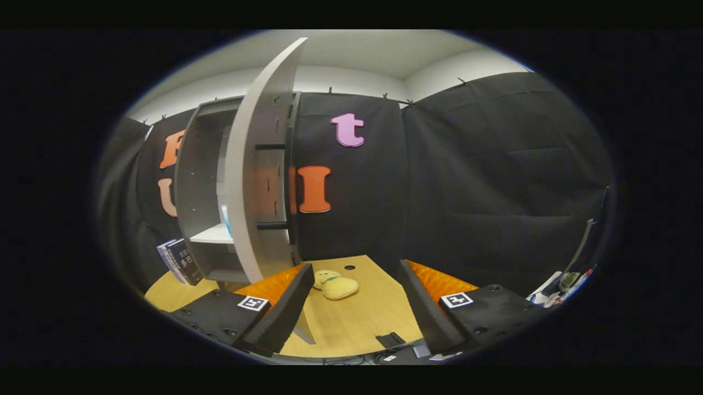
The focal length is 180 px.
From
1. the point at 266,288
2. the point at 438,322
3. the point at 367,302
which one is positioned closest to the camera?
the point at 438,322

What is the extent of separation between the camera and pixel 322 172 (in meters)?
1.019

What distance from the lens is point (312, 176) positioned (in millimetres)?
1007

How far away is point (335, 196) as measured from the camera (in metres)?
1.048

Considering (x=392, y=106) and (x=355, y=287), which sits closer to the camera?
(x=355, y=287)

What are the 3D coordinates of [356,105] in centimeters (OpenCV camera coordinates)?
(0.1, -77.8, 106.0)

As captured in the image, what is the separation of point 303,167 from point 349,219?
1.476 ft

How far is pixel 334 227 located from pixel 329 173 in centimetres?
37.3

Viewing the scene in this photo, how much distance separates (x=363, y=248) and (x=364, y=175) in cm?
53.2

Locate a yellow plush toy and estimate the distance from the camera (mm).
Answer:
(335,285), 584 mm

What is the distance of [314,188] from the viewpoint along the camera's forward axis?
1017 millimetres

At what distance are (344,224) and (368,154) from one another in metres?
0.523

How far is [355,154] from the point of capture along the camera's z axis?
1.068m

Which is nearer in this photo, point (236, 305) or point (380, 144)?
point (236, 305)

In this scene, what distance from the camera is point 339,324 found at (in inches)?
16.40

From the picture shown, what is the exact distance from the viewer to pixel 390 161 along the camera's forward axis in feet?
3.721

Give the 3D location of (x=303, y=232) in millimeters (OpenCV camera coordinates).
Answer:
(-307, 191, 1022)

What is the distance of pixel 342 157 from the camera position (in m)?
1.050

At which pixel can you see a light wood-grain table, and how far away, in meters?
(352, 323), 0.423 meters
